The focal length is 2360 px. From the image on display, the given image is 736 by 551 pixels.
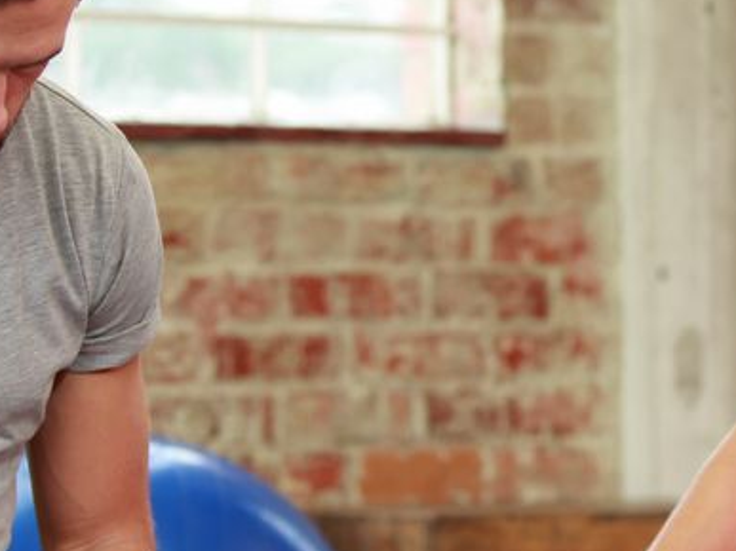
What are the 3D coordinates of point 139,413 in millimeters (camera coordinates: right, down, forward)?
(-210, 127, 2190)

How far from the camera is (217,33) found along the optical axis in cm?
423

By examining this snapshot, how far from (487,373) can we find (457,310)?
13 cm

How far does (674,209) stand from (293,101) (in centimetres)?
72

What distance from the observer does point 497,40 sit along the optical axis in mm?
4244

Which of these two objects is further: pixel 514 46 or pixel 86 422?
pixel 514 46

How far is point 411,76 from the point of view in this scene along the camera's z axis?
4348 millimetres

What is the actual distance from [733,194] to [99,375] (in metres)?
2.37

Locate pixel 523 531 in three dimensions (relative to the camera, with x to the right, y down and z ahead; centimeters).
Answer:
(25, 40, 372)

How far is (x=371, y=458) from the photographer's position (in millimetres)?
4194

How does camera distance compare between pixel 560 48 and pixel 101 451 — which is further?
pixel 560 48

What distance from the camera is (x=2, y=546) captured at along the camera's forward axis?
2095 mm

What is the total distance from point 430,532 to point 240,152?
2.63 ft

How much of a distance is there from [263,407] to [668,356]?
2.48ft

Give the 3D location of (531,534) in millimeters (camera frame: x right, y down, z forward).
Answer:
(258, 408, 3724)

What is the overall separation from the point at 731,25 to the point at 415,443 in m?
0.96

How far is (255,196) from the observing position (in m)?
4.11

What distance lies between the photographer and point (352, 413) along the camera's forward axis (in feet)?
13.7

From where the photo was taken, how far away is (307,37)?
14.0 ft

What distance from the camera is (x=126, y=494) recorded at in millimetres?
2180

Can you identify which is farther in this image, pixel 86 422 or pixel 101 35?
pixel 101 35
